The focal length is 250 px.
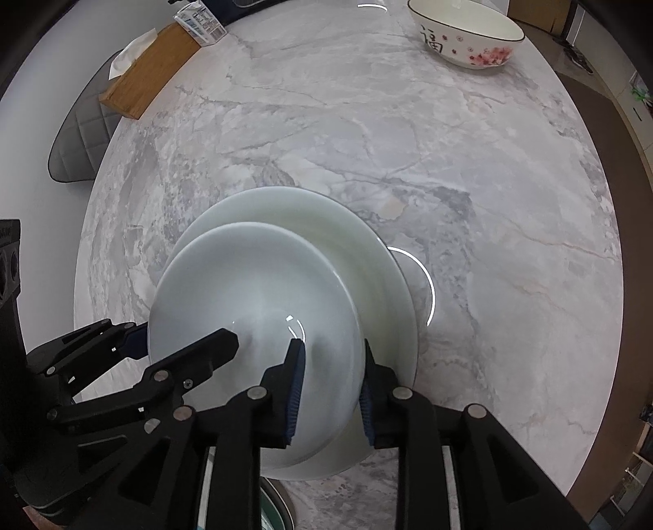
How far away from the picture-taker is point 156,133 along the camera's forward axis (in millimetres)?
284

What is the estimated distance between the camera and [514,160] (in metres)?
0.14

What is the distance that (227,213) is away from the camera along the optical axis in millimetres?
131

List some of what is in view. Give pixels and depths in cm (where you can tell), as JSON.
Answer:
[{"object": "teal patterned plate", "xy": [271, 509]}, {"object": "larger white bowl", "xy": [326, 220]}, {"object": "wooden tissue box", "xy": [150, 69]}, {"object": "small white bowl", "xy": [253, 285], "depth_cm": 13.8}, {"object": "floral bowl", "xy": [465, 34]}, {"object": "carton", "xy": [200, 22]}]

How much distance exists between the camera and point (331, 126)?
0.19 meters

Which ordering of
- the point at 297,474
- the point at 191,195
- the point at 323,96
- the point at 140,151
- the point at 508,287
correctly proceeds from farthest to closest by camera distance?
the point at 140,151
the point at 191,195
the point at 323,96
the point at 508,287
the point at 297,474

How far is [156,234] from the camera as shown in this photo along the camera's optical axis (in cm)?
25.1

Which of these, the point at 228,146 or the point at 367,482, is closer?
the point at 367,482

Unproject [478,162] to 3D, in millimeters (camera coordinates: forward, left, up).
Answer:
(156, -121, 95)

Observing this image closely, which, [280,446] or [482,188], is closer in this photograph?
[280,446]

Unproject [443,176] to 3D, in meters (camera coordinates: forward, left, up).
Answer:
(0.164, -0.089, 0.081)

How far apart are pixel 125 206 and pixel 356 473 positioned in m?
0.45

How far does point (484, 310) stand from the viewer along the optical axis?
14.2 centimetres

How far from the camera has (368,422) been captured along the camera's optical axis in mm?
74

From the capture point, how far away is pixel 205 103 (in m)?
0.24

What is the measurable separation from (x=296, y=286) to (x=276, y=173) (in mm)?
121

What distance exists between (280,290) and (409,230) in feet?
0.32

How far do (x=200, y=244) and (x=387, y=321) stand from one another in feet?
0.33
